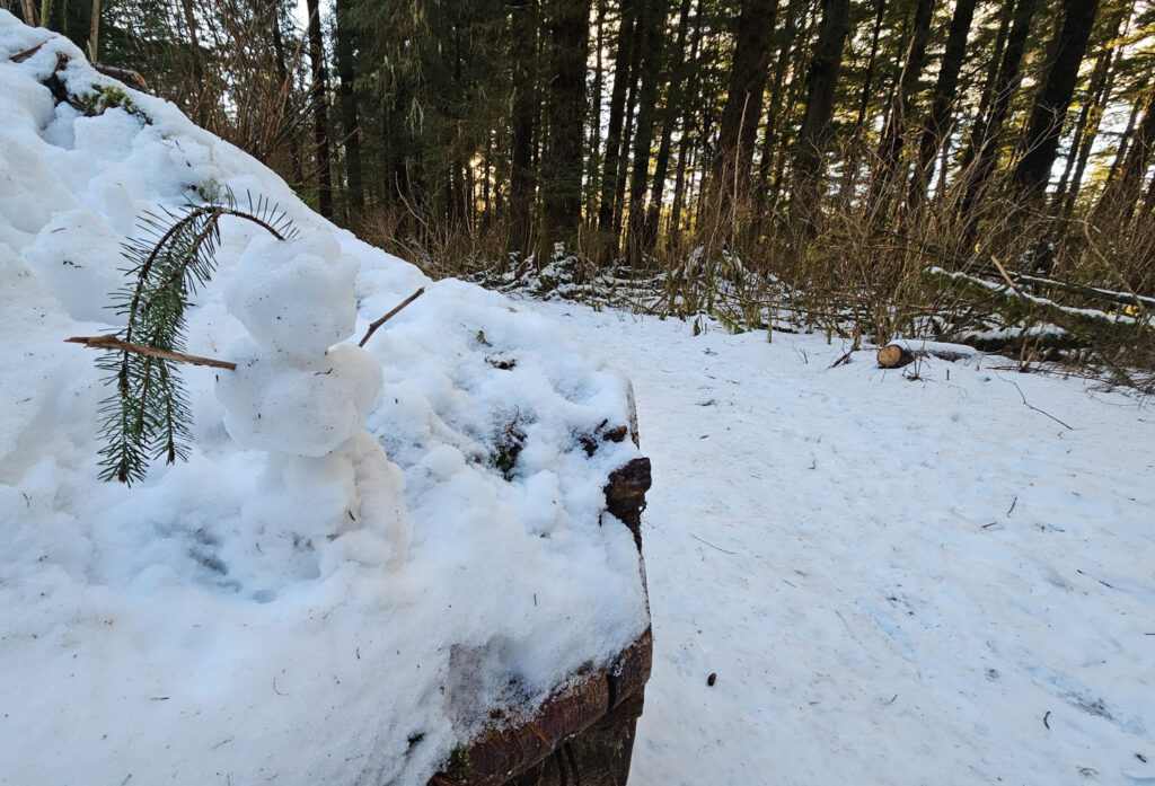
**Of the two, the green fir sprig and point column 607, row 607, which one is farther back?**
Probably point column 607, row 607.

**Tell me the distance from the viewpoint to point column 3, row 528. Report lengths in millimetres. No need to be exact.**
360 mm.

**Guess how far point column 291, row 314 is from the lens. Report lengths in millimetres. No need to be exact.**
Close to 373 mm.

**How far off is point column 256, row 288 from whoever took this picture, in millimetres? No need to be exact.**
Somewhere near 371 mm.

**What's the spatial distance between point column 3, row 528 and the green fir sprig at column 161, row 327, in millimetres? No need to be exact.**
roughly 153 mm

